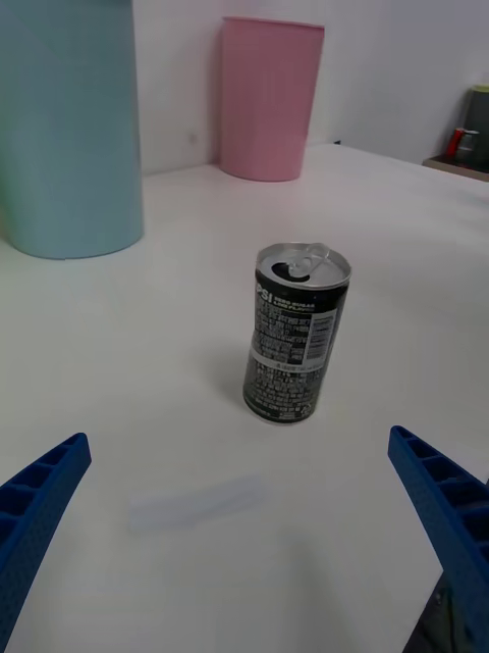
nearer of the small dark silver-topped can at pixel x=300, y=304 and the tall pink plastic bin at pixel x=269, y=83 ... the small dark silver-topped can
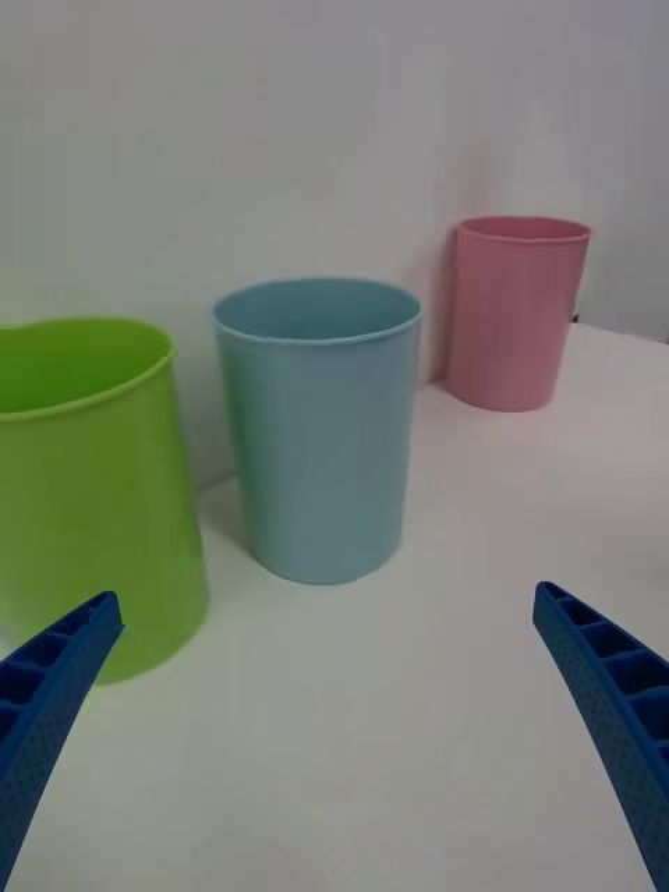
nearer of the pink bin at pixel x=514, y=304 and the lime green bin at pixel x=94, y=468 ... the lime green bin
